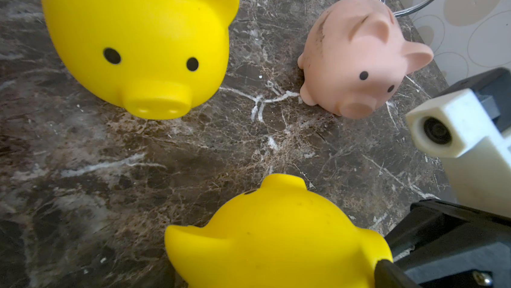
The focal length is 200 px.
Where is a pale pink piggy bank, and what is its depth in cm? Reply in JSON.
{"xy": [356, 60], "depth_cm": 18.1}
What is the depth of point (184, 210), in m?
0.157
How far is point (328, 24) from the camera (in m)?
0.200
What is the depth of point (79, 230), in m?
0.128
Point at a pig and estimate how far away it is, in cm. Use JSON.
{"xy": [139, 33], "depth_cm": 9.7}
